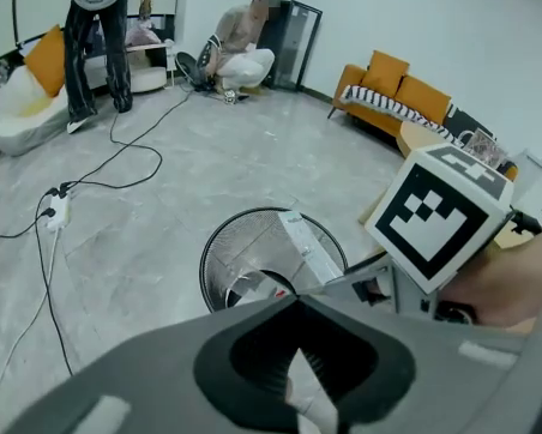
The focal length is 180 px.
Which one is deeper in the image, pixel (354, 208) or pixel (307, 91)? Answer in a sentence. Comparing how far pixel (307, 91) and pixel (354, 208) are from the camera, the farther is pixel (307, 91).
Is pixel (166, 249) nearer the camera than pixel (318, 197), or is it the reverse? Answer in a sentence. In the depth comparison of pixel (166, 249) and pixel (318, 197), the closer one is pixel (166, 249).
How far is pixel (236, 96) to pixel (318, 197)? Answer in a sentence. In the real scene, pixel (236, 96) and pixel (318, 197) are separated by 118 centimetres, point to point.
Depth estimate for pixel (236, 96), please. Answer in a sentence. Along the camera's viewing axis, pixel (236, 96) is 133 centimetres out.
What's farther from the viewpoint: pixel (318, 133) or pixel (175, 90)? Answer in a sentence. Of pixel (318, 133) and pixel (175, 90), the one sitting further away is pixel (175, 90).
